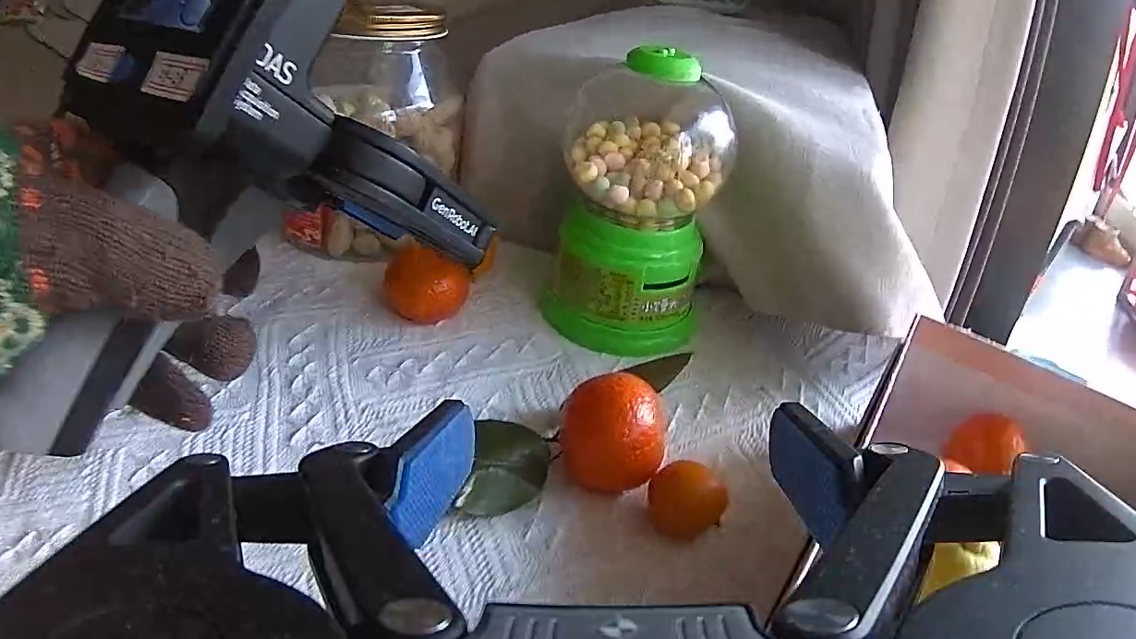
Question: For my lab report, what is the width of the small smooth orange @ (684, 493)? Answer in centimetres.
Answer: about 3.0 centimetres

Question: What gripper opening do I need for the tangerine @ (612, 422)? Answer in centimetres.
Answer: about 3.9 centimetres

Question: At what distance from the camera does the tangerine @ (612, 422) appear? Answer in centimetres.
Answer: about 24.3 centimetres

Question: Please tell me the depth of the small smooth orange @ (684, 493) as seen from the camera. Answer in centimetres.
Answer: about 23.7 centimetres

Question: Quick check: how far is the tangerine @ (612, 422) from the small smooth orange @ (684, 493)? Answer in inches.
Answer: about 1.5 inches

